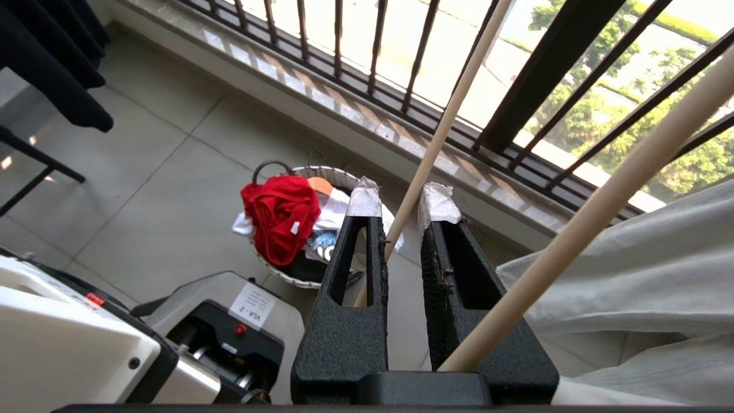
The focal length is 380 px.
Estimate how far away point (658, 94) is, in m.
0.73
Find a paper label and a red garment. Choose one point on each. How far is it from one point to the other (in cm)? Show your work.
Paper label: pixel (250, 307), depth ≈ 101.9 cm
Red garment: pixel (281, 201), depth ≈ 97.3 cm
Difference across the image ≈ 30.4 cm
Depth difference = 101.9 − 97.3 = 4.6 cm
Distance = √(difference across the image² + depth difference²) = √(30.4² + 4.6²) = 30.7 cm
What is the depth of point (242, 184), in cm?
141.5
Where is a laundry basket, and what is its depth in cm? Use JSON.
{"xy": [340, 178], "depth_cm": 110.3}
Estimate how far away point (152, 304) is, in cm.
103.1
